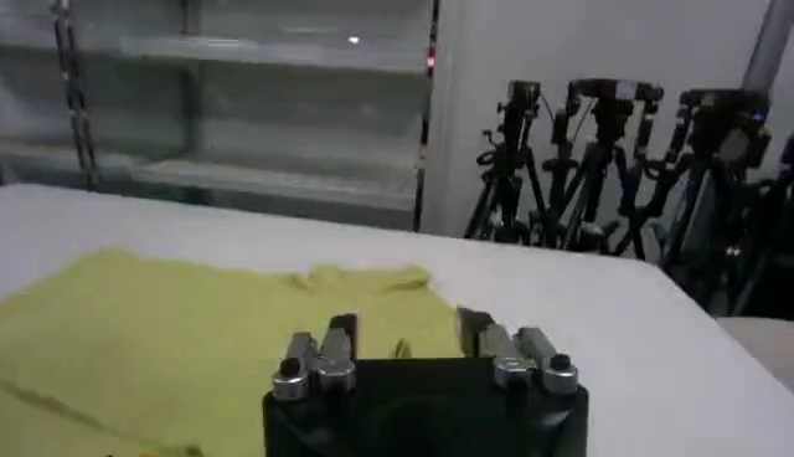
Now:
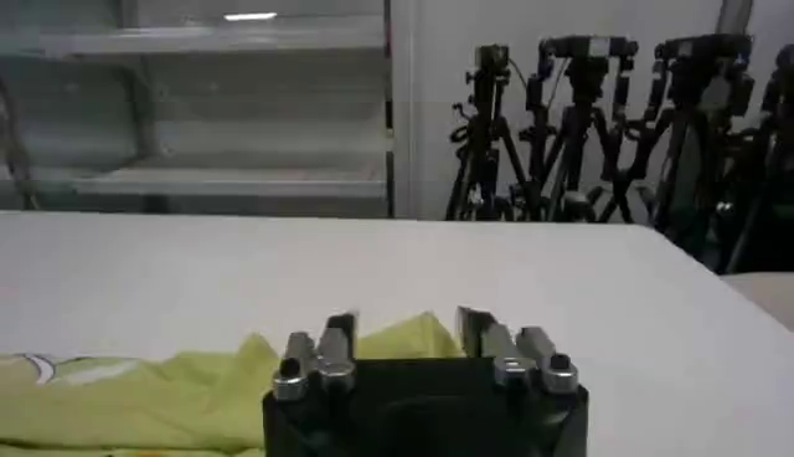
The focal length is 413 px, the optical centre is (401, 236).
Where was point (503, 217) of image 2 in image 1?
[520, 241]
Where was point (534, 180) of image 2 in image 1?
[553, 209]
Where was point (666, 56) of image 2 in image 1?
[691, 104]
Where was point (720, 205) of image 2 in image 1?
[729, 250]
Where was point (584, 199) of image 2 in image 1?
[600, 231]
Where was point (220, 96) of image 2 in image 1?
[266, 101]
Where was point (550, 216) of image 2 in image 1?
[565, 244]
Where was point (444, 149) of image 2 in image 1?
[471, 171]
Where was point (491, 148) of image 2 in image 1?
[515, 175]
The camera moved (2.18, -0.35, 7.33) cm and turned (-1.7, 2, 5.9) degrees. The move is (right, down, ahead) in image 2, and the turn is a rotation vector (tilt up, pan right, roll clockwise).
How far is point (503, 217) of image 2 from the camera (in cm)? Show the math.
Same point in image 1: (520, 241)
Lens distortion: small
Corrected for the turn = (520, 241) rotated by (1.7, -2, -5.9) degrees = (504, 217)
Parallax in x = 504 - 503 = 1 px, too small to triangulate
Depth by eye ≈ 113.0 cm
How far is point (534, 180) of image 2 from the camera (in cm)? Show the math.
Same point in image 1: (553, 209)
Lens distortion: small
Corrected for the turn = (553, 209) rotated by (1.7, -2, -5.9) degrees = (533, 182)
Parallax in y = 182 - 180 = 2 px, too small to triangulate
Depth by eye ≈ 115.0 cm
